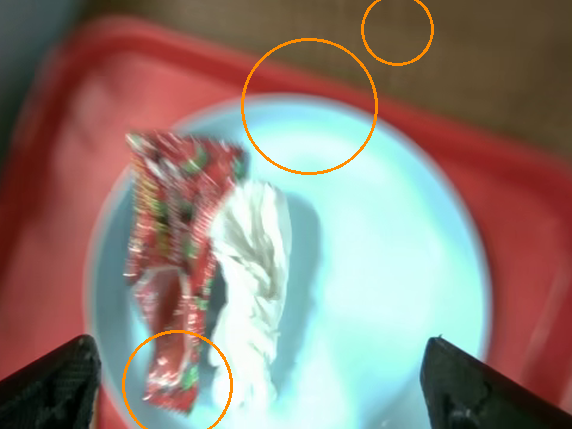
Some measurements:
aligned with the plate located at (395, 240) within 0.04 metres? no
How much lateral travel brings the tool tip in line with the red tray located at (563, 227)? right by 0.142 metres
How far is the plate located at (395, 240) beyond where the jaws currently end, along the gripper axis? around 0.099 metres
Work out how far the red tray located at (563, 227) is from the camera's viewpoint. around 0.180 metres
